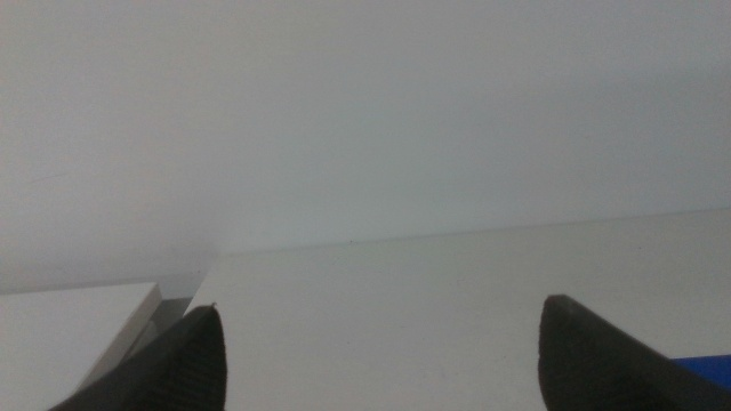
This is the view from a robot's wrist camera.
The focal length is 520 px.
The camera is 282mm above the work surface.
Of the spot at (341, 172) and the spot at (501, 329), the spot at (341, 172) is higher.
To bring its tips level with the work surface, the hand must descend 212mm.
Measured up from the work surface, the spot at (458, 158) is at 97mm.
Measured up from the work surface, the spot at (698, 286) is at 0mm.
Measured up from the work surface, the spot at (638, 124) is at 116mm.
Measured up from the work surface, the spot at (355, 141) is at 131mm.
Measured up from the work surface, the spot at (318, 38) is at 251mm.
